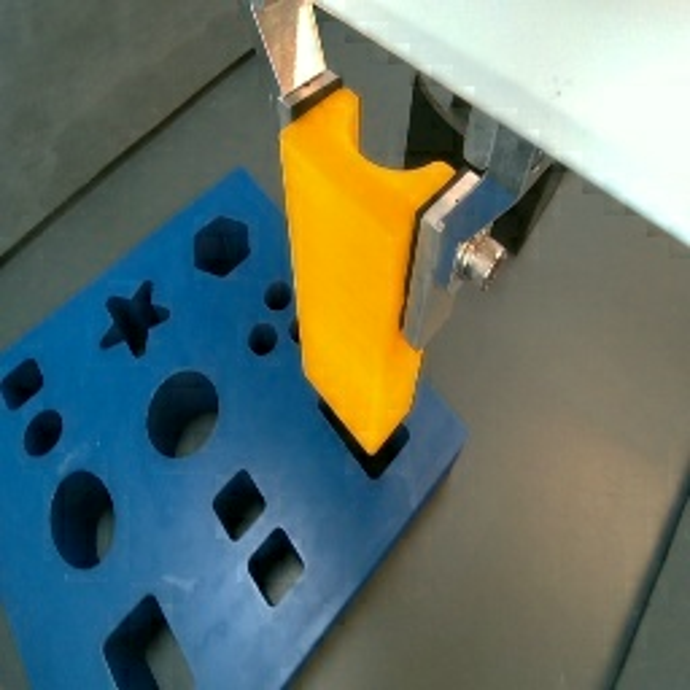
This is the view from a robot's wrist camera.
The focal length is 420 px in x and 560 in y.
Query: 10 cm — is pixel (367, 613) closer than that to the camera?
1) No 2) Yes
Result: 1
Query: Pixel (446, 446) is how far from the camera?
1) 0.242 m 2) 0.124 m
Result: 1
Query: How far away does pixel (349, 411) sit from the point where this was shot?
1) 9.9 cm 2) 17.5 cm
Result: 2
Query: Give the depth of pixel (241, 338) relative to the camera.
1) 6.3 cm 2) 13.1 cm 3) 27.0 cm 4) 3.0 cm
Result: 3
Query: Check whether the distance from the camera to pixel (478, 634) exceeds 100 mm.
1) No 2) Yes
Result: 2
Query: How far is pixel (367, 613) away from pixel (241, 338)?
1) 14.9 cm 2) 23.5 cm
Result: 1
